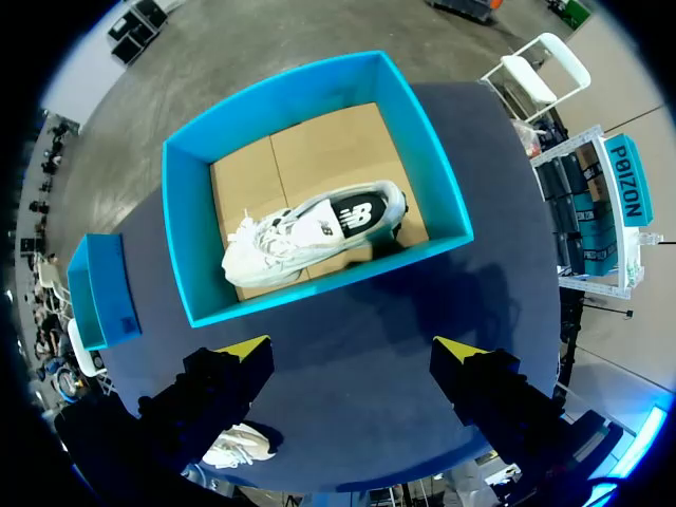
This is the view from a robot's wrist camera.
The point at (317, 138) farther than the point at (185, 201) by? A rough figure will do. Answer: 3 in
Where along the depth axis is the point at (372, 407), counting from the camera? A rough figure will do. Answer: 15 in
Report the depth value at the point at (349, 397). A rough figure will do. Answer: 15 in
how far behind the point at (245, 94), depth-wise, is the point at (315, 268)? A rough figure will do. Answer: 5 in
